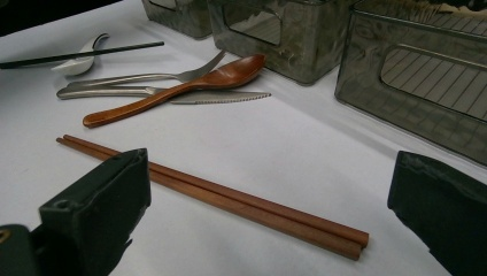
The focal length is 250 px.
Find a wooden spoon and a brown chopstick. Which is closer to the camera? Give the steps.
Wooden spoon: at (236, 73), depth: about 24.4 cm
Brown chopstick: at (315, 236), depth: about 13.6 cm
Compare the depths: 13.6 < 24.4
Closer: brown chopstick
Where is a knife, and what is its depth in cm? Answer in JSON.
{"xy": [201, 97], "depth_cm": 24.3}
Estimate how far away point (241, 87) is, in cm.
25.0
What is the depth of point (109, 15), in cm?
45.8
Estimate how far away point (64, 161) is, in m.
0.20
